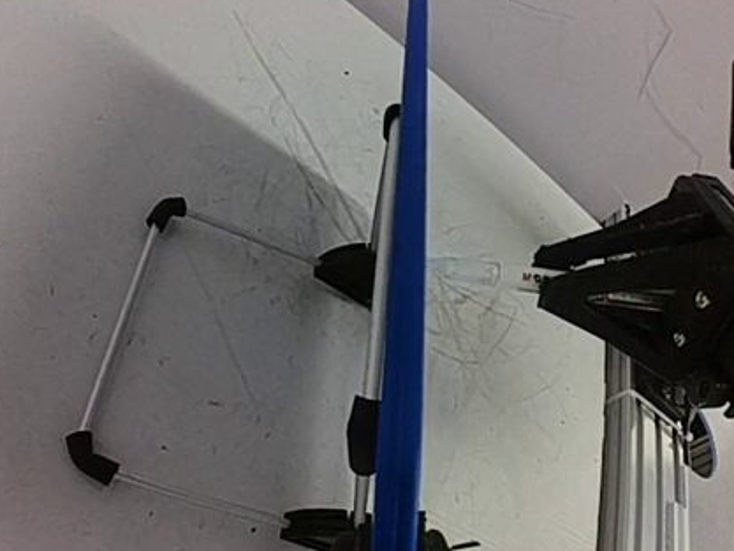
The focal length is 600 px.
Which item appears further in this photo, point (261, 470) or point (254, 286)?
point (254, 286)

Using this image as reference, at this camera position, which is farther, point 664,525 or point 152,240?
point 664,525

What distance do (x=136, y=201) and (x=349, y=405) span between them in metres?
0.162

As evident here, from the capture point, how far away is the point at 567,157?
67.5 cm

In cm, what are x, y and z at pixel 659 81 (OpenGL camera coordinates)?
(32.4, 21.3, -58.6)

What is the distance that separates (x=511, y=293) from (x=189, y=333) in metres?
0.284

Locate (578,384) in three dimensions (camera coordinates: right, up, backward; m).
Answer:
(0.173, -0.091, -0.469)

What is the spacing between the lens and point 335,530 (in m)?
0.269

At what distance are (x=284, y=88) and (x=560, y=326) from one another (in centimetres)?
30.7

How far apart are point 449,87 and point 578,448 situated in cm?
43.1

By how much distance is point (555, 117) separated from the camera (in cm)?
64.9

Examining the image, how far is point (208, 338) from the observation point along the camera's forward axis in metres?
0.296

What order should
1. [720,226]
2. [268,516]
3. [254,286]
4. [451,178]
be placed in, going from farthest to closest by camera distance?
[451,178] → [254,286] → [268,516] → [720,226]

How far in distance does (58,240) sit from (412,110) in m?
0.220

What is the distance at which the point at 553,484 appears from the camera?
0.386m

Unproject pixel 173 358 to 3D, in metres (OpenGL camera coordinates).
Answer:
(-0.093, -0.040, -0.278)

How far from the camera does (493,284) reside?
1.532ft

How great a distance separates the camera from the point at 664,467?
0.457m

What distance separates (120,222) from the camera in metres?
0.300

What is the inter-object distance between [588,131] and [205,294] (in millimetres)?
511

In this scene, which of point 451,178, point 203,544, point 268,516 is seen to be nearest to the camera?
point 203,544

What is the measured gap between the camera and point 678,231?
0.224 m

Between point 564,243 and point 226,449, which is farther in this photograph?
point 226,449
